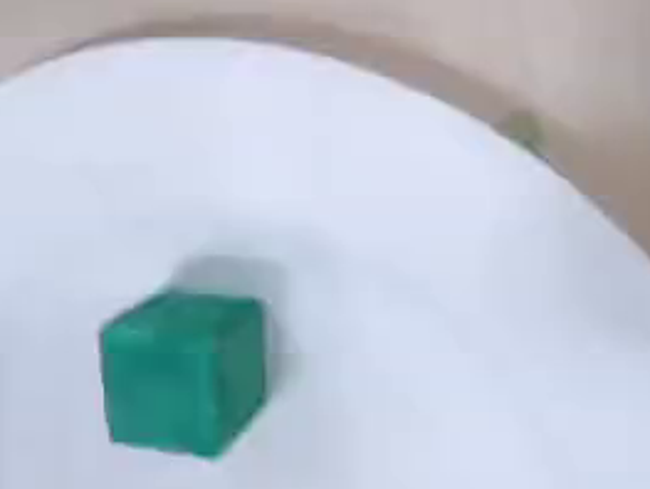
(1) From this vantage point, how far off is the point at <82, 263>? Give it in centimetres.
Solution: 17.0 cm
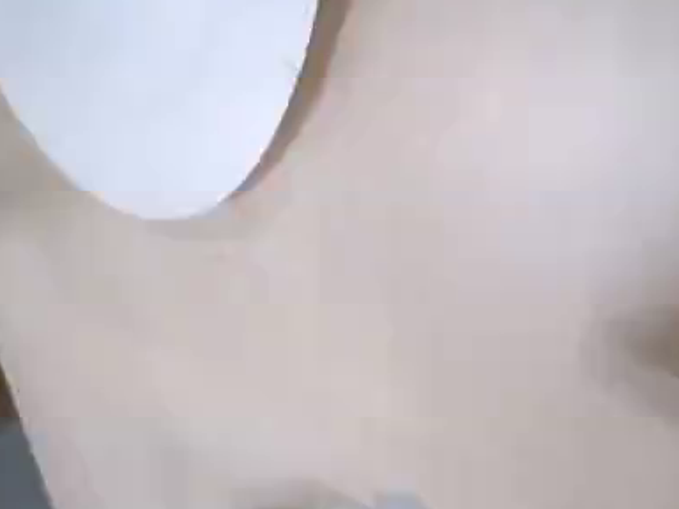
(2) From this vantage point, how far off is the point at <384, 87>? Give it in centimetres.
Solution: 11.5 cm
